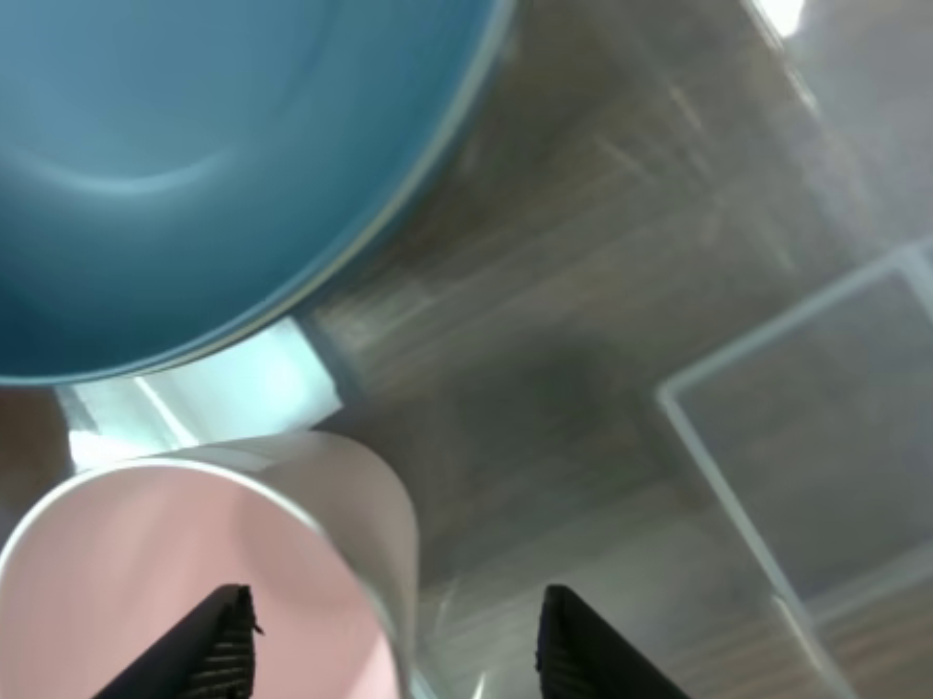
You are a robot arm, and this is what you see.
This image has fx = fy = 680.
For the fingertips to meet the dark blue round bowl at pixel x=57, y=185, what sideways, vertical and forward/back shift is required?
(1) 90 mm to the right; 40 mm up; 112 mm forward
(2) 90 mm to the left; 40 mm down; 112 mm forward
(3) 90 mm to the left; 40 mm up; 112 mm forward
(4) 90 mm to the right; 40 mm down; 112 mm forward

3

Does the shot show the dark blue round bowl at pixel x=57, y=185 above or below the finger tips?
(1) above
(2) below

1

